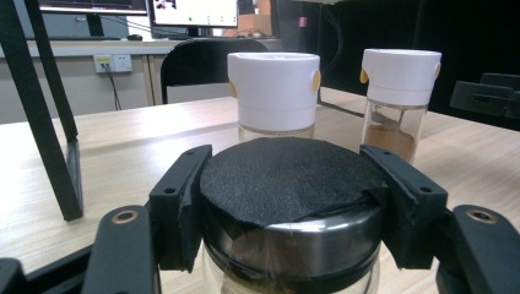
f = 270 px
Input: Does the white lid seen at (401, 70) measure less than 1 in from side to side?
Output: No
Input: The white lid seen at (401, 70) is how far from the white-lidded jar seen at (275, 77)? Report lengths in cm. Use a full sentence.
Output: Measured in 3D, the distance from the white-lidded jar seen at (275, 77) to the white lid seen at (401, 70) is 14.4 cm.
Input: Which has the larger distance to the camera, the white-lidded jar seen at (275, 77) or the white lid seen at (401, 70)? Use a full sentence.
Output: Of the white-lidded jar seen at (275, 77) and the white lid seen at (401, 70), the one farther from the camera is the white lid.
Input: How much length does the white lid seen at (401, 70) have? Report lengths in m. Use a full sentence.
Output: The true length of the white lid seen at (401, 70), not its pixel size, is 0.069 m.
